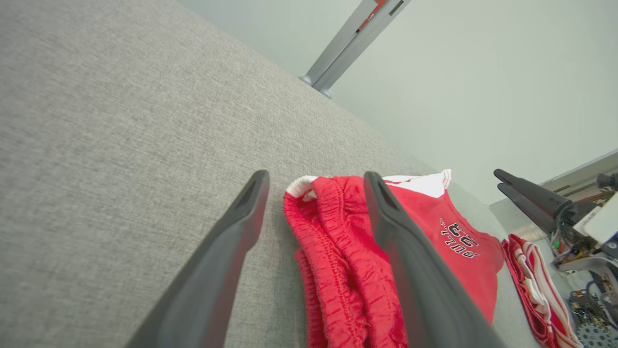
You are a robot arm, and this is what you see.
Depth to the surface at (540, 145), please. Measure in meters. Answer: 0.790 meters, roughly.
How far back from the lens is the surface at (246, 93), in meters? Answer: Maybe 0.213 meters.
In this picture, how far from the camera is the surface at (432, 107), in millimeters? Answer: About 683 millimeters from the camera.
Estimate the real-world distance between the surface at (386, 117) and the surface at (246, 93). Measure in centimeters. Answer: Approximately 58.4 centimeters.
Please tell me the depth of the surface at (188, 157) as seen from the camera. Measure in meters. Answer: I'd say 0.145 meters.
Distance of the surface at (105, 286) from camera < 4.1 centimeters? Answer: nope
